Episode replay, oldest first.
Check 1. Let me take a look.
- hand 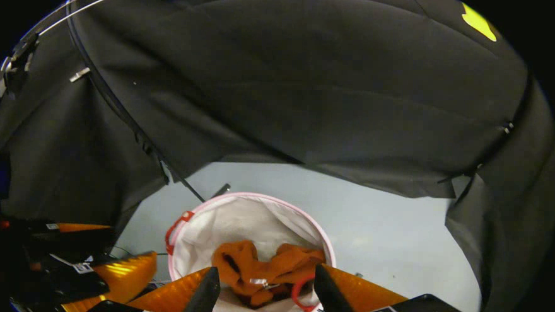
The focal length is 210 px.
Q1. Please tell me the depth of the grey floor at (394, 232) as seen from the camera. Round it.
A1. I'd estimate 0.77 metres.

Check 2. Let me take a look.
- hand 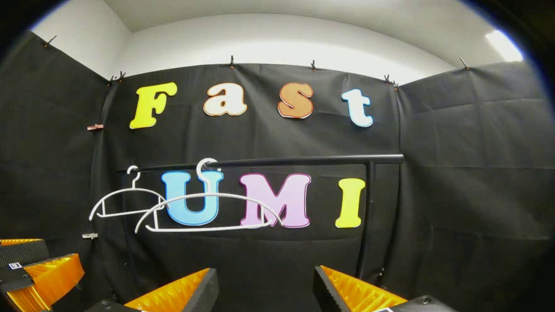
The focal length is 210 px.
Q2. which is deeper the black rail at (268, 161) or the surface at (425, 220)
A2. The surface at (425, 220) is the farther one.

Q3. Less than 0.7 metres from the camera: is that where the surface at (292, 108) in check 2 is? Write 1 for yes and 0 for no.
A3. 0

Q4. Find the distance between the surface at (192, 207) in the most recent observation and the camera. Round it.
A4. About 0.92 metres from the camera.

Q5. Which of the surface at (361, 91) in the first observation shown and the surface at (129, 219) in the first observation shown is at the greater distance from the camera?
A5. The surface at (129, 219) in the first observation shown lies farther out.

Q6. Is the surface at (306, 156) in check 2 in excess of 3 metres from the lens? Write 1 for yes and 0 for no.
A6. 0

